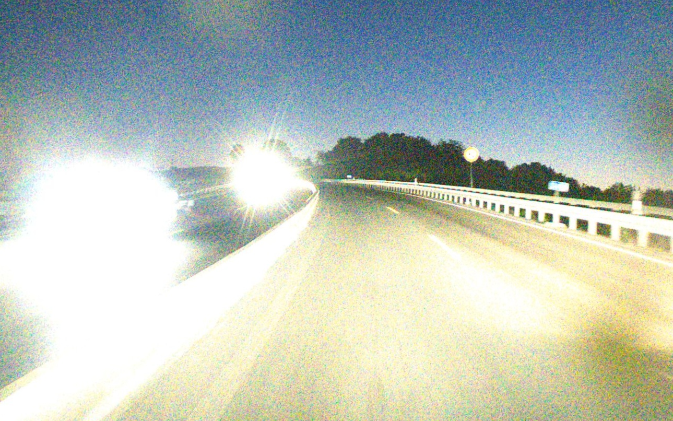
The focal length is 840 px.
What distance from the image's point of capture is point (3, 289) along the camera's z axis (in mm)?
11222

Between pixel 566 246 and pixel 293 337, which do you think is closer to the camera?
pixel 293 337

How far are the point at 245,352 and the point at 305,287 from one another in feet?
13.6

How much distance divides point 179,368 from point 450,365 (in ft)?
6.99

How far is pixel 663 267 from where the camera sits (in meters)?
13.9

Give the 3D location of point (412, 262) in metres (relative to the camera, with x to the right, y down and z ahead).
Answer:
(1.32, 0.85, 14.56)

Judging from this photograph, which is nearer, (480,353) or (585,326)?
(480,353)

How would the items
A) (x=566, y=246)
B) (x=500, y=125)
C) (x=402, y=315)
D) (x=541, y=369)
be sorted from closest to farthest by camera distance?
(x=541, y=369), (x=402, y=315), (x=566, y=246), (x=500, y=125)

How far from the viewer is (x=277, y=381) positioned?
6428 millimetres

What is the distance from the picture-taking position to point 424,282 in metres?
11.9

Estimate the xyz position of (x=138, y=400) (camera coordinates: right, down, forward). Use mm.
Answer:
(-1305, 1193, 5738)

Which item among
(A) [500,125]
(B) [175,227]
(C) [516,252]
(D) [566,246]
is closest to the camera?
(C) [516,252]

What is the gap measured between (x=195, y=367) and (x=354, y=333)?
75.2 inches

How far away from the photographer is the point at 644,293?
10.8 metres

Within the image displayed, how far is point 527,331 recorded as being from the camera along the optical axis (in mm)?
8227

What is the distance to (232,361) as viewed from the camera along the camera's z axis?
22.9ft

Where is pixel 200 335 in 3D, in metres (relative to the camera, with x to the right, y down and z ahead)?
(-1.24, 1.09, 7.90)

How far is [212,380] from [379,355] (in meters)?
1.49

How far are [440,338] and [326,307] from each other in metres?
2.15

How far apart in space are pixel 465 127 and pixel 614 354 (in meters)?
38.0

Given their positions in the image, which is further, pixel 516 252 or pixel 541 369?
pixel 516 252

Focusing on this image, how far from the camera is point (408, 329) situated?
27.4 feet

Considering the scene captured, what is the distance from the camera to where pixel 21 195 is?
73.6 ft
